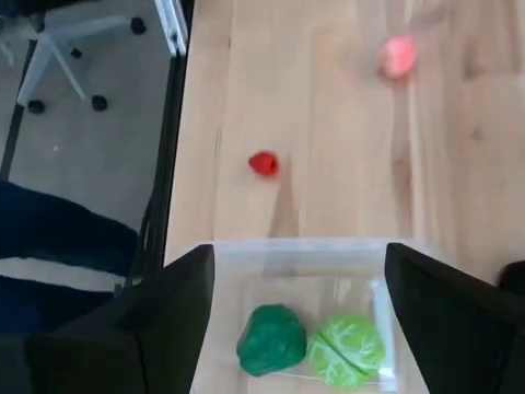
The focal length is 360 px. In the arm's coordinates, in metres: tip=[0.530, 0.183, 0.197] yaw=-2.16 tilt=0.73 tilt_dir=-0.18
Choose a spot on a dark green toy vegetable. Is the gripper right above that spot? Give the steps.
Dark green toy vegetable: at (271, 346)
Going straight down, the gripper lands at: (364, 288)
Offset right in the picture ≈ -0.063 m
Offset up in the picture ≈ -0.041 m
Picture right, in the arm's axes = (cos(yaw), sin(yaw)) = (cos(-2.16), sin(-2.16)) = (-0.556, -0.831)
Picture up, in the arm's axes = (-sin(yaw), cos(yaw)) = (0.831, -0.556)
Move = offset right × picture right + offset up × picture up = -0.063 × (-0.556, -0.831) + (-0.041) × (0.831, -0.556) = (0.001, 0.075) m
New position = tip + move = (0.530, 0.183) + (0.001, 0.075) = (0.531, 0.258) m
Length of the move = √(0.001² + 0.075²) = 0.075 m
Lined up (within 0.02 m)? 0.075 ≥ 0.02, so no
